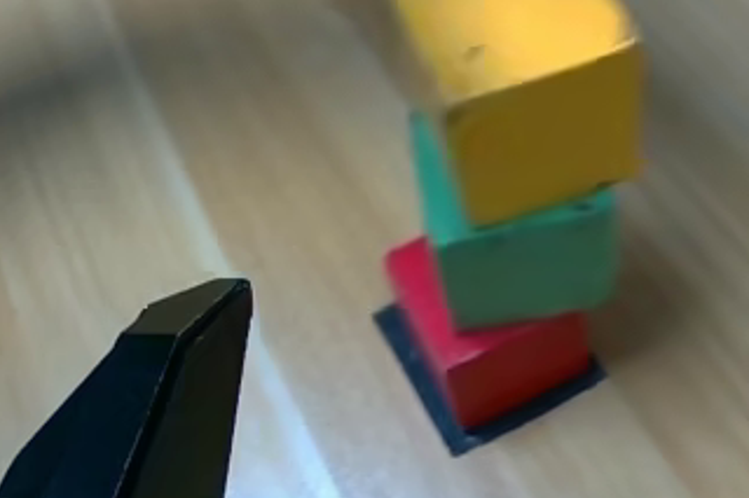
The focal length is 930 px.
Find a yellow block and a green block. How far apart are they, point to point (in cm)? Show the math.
Yellow block: pixel (523, 36), depth ≈ 17.0 cm
Green block: pixel (537, 265), depth ≈ 21.0 cm
Difference across the image ≈ 4.3 cm
Depth difference = 21.0 − 17.0 = 4.0 cm
Total distance = √(difference across the image² + depth difference²) = √(4.3² + 4.0²) = 5.9 cm
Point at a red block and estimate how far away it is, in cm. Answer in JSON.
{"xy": [485, 370], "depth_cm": 23.5}
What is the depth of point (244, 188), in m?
0.315
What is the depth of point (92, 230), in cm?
31.4
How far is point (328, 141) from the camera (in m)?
0.320
